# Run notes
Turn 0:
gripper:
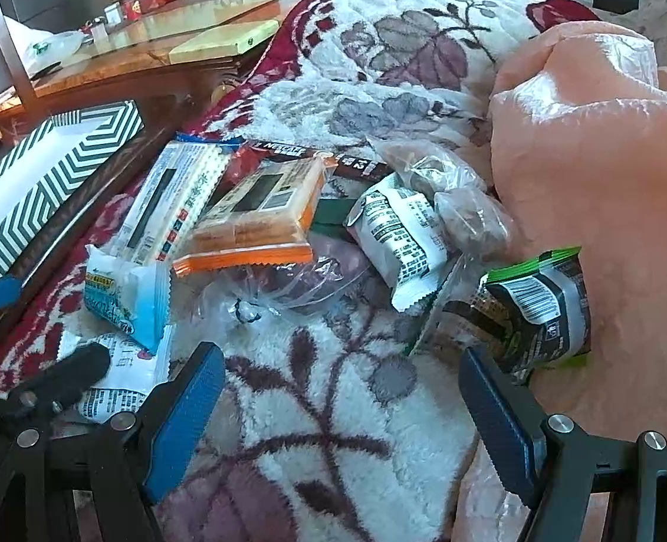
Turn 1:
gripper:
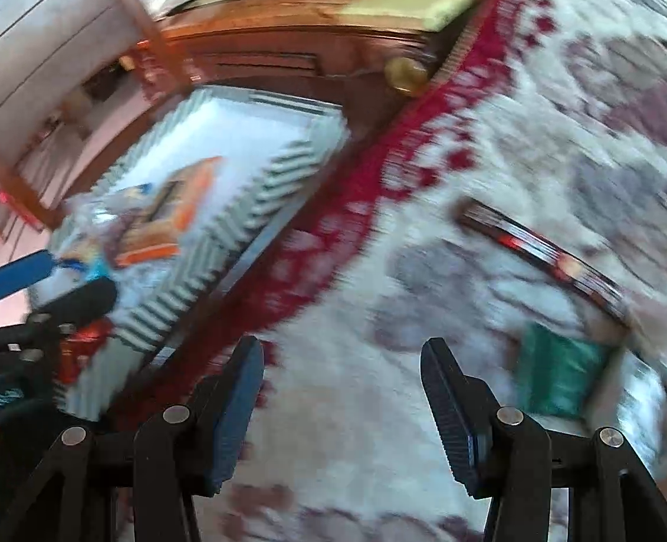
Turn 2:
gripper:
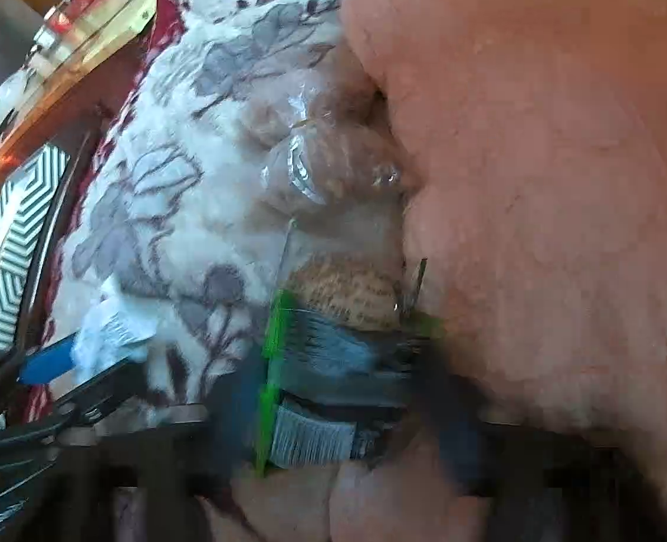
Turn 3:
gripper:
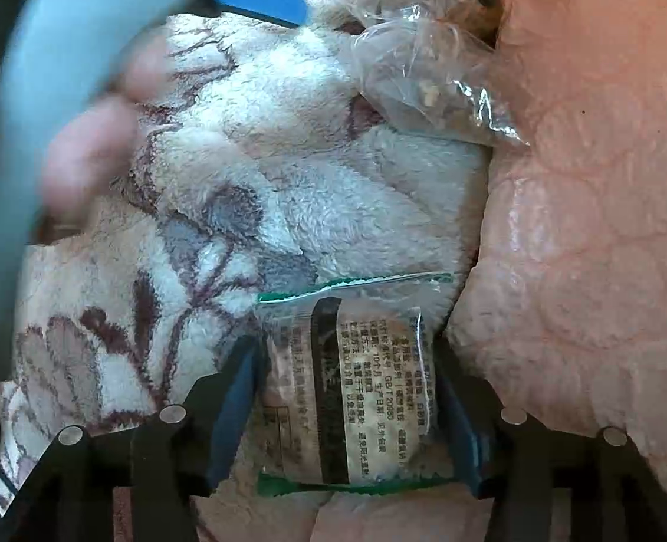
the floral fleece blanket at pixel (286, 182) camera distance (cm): 12.8
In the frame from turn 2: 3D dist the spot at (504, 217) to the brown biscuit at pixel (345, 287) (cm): 6.1
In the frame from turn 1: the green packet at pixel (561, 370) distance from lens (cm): 16.3
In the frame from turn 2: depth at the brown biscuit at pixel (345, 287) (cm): 13.2
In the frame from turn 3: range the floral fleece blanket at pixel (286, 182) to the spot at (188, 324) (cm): 6.4
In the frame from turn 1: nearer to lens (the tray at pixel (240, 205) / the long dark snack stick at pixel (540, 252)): long dark snack stick
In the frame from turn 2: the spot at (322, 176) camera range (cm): 15.1
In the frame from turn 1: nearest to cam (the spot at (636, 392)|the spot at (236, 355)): spot at (236, 355)
